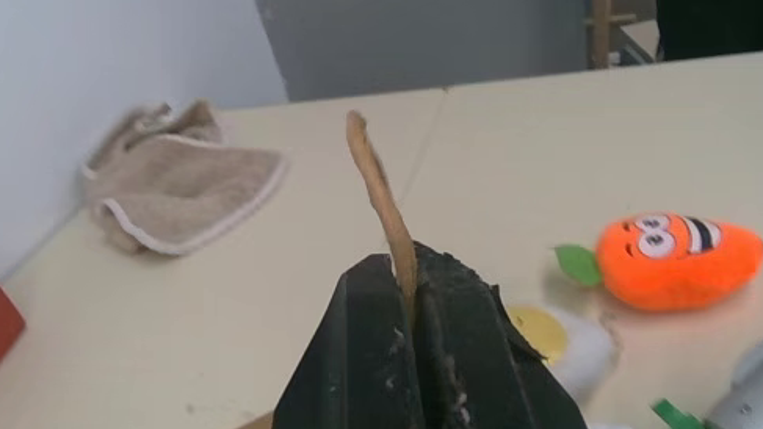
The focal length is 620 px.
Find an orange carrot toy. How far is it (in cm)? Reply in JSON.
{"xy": [661, 262], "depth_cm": 35.5}
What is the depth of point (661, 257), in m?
0.355
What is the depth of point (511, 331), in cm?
7.3
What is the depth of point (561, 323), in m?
0.336
